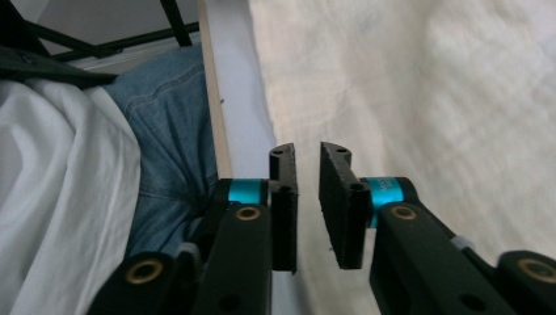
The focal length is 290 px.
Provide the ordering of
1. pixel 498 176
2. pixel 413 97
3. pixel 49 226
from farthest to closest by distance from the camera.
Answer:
pixel 49 226, pixel 413 97, pixel 498 176

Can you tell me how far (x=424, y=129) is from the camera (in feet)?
0.502

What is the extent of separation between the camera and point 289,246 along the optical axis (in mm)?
79

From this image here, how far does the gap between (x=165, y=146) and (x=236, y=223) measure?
263mm

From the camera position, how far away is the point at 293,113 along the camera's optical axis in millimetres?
174

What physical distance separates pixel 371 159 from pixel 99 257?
0.679 ft

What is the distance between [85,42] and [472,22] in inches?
61.61

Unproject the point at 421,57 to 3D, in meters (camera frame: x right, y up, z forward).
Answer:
(0.092, 0.064, 0.182)

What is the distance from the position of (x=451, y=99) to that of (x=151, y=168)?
252mm

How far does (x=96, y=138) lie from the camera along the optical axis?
0.794 ft

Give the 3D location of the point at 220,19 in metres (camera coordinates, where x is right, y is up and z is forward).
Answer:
(-0.049, 0.119, 0.245)

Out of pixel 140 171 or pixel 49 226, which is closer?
pixel 49 226

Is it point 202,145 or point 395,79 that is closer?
point 395,79

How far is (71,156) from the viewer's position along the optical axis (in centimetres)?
21.8

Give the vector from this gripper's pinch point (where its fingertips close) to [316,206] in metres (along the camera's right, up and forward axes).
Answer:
(0.009, -0.016, 0.017)

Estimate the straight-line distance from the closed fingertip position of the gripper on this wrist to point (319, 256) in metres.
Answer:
0.042

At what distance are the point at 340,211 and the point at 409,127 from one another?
0.096 metres

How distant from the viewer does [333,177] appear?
89mm

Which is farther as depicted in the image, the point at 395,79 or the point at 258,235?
the point at 395,79

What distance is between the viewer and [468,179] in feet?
0.441

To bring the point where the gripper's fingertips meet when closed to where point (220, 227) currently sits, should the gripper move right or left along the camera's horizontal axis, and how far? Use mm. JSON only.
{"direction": "left", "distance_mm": 21}

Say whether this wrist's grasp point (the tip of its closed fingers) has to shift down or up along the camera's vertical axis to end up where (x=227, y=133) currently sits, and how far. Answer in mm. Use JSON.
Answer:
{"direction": "up", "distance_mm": 21}

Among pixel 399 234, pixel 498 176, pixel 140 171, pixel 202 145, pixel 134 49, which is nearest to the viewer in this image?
pixel 399 234

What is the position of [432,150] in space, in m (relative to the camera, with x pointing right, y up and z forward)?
(0.079, 0.003, 0.145)

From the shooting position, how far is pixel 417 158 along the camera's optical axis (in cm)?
14.4

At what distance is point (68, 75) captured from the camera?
278mm

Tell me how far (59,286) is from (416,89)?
263 millimetres
